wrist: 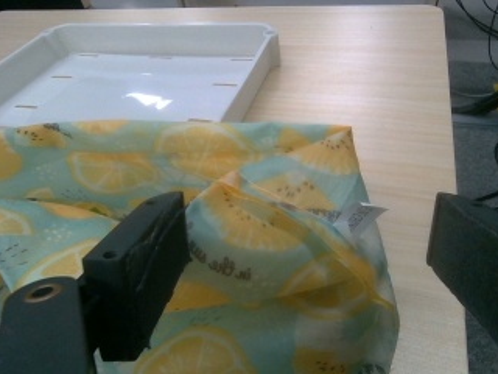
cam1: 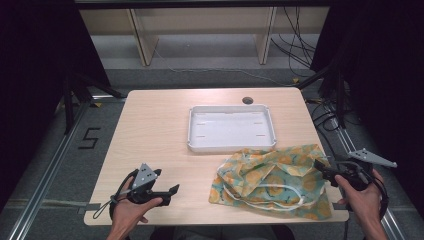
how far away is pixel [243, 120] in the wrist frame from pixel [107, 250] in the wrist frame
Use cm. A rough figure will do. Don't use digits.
twenty-seven centimetres
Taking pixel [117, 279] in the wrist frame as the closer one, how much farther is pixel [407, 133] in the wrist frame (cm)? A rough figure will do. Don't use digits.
twenty-two centimetres
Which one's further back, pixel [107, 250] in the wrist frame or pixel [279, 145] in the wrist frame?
pixel [279, 145] in the wrist frame
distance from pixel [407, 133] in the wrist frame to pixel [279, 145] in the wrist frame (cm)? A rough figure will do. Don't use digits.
eighteen centimetres
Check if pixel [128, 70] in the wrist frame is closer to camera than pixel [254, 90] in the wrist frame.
no
